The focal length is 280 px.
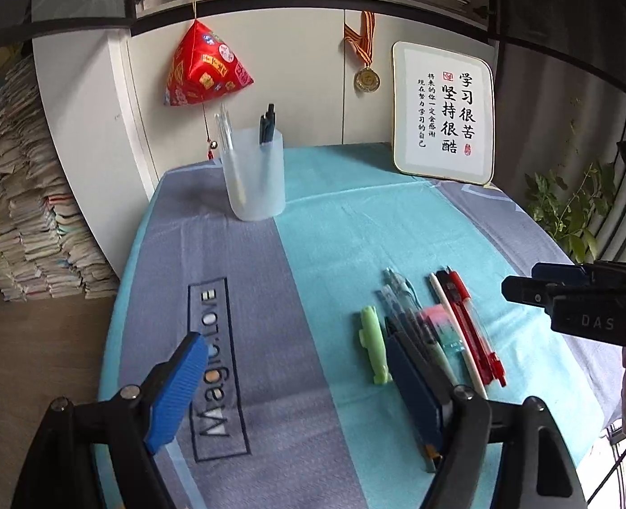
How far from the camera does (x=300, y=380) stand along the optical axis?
0.592 feet

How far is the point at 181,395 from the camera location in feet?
0.262

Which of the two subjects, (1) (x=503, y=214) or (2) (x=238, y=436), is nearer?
(2) (x=238, y=436)

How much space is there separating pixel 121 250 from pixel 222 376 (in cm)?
74.0

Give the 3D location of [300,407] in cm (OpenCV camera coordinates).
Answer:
(-0.8, 10.2, 16.5)

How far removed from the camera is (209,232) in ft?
0.997

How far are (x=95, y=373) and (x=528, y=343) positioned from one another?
41.77 inches

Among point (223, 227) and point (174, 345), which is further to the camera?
point (223, 227)

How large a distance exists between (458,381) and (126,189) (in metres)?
0.767

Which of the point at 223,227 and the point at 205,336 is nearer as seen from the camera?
the point at 205,336

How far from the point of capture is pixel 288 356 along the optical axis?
195 millimetres

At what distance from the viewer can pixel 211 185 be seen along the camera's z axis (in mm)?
386

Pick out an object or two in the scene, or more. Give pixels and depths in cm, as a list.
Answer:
- tablecloth [218, 365]: 18.6 cm

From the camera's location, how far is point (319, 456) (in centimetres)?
14.0

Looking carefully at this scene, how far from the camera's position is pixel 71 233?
681 mm

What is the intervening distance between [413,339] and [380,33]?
27.73 inches

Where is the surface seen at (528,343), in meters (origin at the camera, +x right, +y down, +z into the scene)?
(0.205, 0.082, 0.191)

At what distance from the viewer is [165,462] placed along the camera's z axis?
125 millimetres
